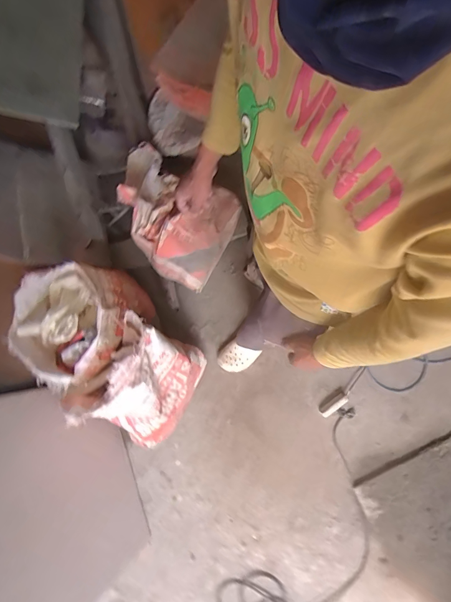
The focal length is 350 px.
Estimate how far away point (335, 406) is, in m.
1.26
